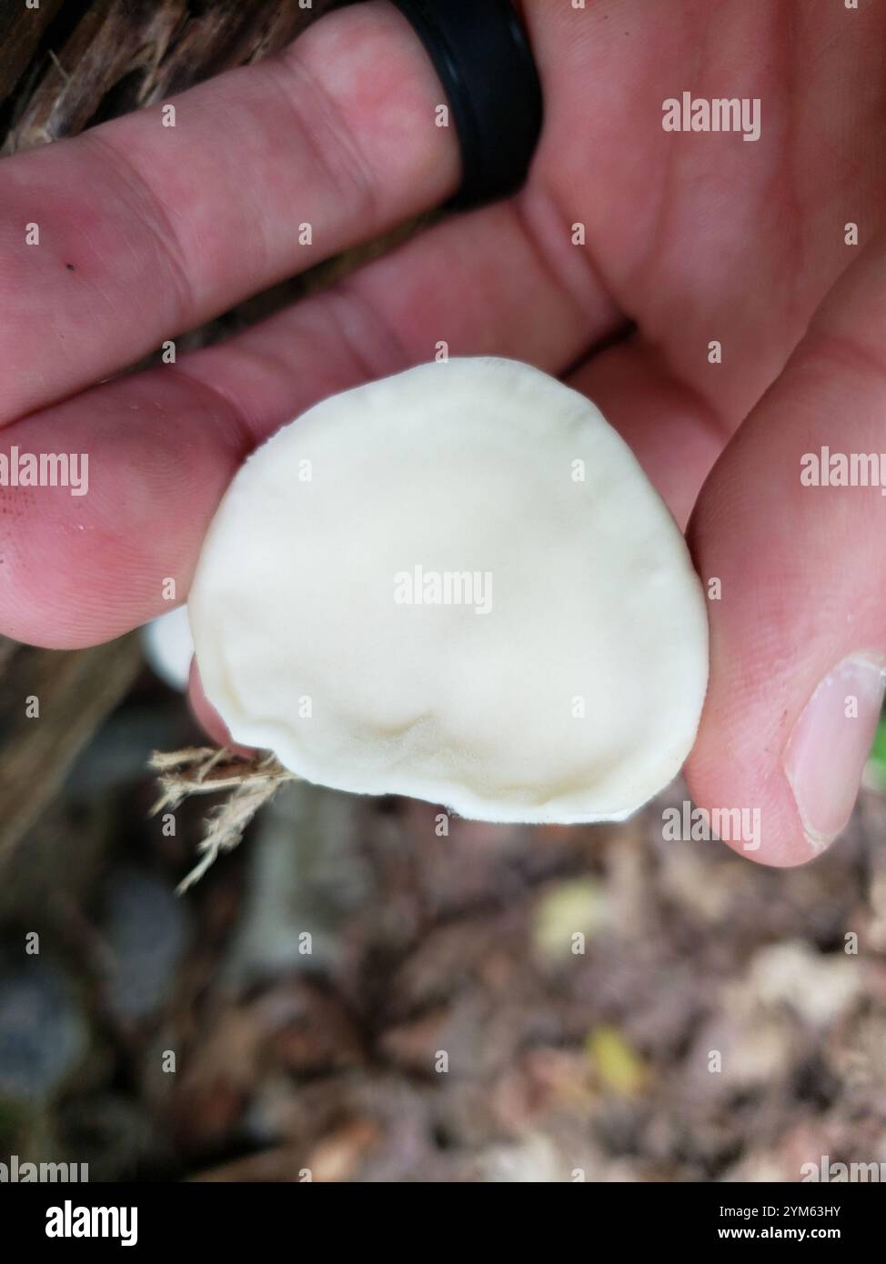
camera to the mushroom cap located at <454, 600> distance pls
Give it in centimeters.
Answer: Somewhere near 13.3cm.
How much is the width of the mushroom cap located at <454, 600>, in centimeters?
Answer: Around 4.4cm, I'd say.
